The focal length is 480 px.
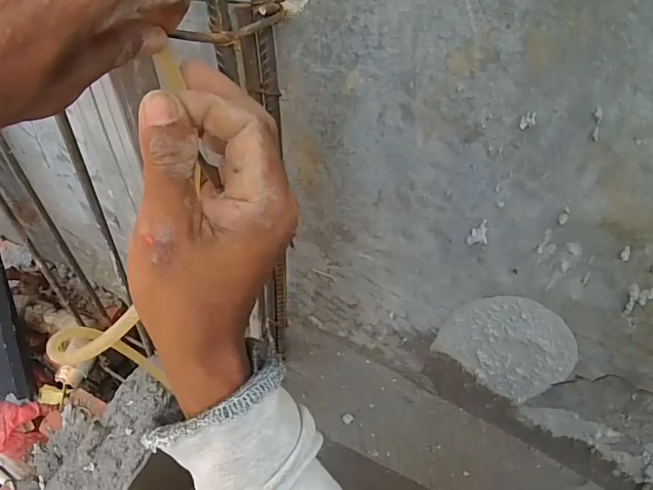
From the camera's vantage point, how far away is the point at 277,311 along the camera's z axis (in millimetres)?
479

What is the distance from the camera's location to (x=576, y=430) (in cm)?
43.5

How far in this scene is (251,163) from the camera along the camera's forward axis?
199 mm

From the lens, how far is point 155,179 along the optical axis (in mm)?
187

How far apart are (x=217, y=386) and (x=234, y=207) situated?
0.080 m

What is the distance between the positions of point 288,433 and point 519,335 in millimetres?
256

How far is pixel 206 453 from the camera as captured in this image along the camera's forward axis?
20.7 cm

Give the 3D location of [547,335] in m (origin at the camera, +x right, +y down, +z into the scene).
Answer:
(0.192, 0.063, 0.376)

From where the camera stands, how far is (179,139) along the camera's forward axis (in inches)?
7.51

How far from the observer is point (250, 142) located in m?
0.200

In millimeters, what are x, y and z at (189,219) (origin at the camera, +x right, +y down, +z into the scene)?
(-55, -11, 190)

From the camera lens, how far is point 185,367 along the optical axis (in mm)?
202

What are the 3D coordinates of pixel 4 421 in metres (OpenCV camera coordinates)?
(-0.522, 0.282, 0.624)

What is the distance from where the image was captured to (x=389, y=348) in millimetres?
514
